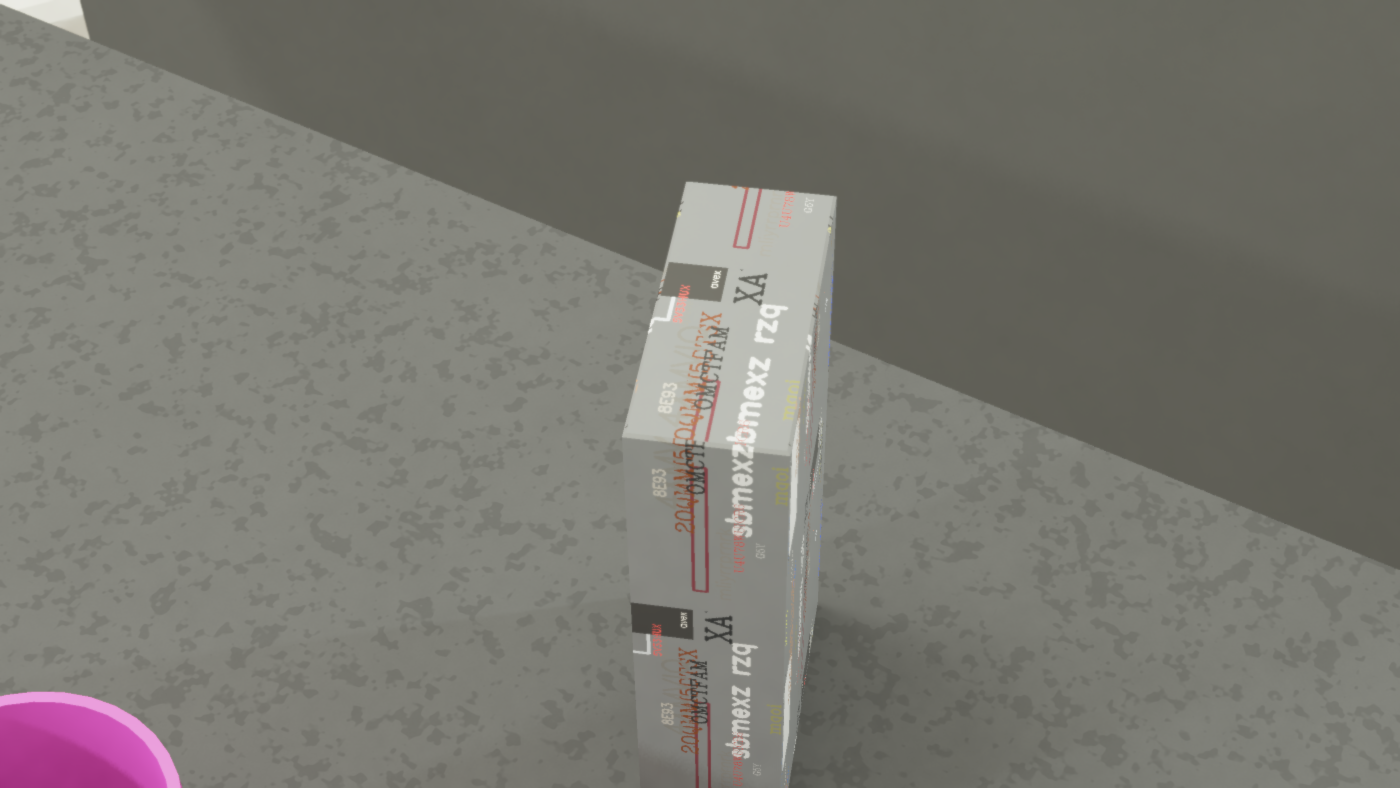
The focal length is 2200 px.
Could you estimate how far the spot at column 331, row 202 is from the camera, in cm? Leave out the unit.
81.0

Is the separation between the box at column 729, row 486 and the camera under 100 cm?
Yep.

How far from the camera would you say the spot at column 807, row 650 is, in cm? Leave out the unit.
65.1

I'd like the distance from the camera to the spot at column 1046, row 283. (Unit: cm) Leave out the unit.
105.2

the depth at the spot at column 962, row 744, in cm? Leave out the unit.
64.2

What's the z-distance of the spot at column 439, row 9 from the camera, in cm? Leave out the unit.
115.7

I'm trying to tell which is farther from the camera, the spot at column 317, row 707 or the spot at column 800, row 303.
spot at column 317, row 707

